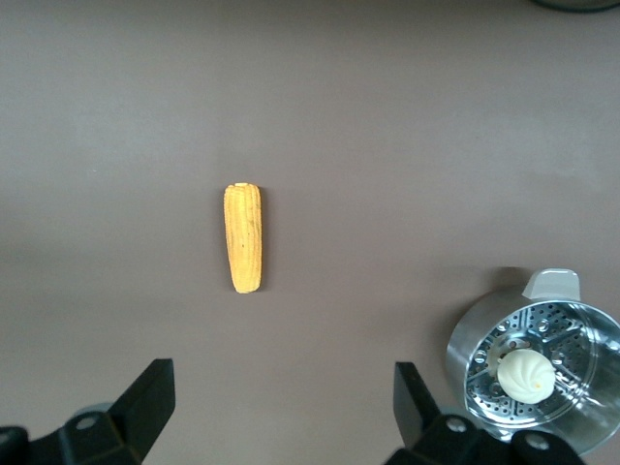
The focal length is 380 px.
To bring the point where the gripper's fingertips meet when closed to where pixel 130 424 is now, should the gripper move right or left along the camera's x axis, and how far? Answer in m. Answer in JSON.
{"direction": "left", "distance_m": 0.045}

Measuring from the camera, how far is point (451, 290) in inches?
22.27

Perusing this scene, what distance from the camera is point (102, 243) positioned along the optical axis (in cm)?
55.8

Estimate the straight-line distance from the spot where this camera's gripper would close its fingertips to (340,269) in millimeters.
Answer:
403

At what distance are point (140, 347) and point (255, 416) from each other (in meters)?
0.210

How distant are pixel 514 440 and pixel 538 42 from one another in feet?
1.928

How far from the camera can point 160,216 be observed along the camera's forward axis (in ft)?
1.813

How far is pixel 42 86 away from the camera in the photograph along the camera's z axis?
0.526 metres

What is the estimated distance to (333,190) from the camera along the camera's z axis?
0.547 metres

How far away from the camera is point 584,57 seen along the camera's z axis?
1.699 feet

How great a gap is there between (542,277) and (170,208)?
52.7cm

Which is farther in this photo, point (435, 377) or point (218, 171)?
point (435, 377)

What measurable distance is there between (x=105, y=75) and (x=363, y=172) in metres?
0.391

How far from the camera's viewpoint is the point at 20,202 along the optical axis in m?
0.549

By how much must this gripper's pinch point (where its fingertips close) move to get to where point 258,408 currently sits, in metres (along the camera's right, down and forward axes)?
(-0.075, 0.218, 0.430)

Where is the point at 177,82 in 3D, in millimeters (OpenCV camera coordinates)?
(-189, -213, 525)

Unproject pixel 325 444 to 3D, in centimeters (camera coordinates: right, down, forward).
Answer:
(2.0, 34.0, 60.2)

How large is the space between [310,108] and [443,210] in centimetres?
24.2

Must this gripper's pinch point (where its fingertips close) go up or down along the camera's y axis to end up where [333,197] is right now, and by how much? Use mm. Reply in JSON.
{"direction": "up", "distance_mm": 113}

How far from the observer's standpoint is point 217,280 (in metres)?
0.566

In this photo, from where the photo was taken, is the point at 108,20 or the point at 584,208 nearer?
the point at 108,20

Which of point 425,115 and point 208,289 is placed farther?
point 208,289

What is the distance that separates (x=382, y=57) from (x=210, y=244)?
14.29 inches

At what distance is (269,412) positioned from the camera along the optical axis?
0.594 meters

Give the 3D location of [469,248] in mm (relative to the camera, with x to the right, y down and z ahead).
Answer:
(234, 22, 556)
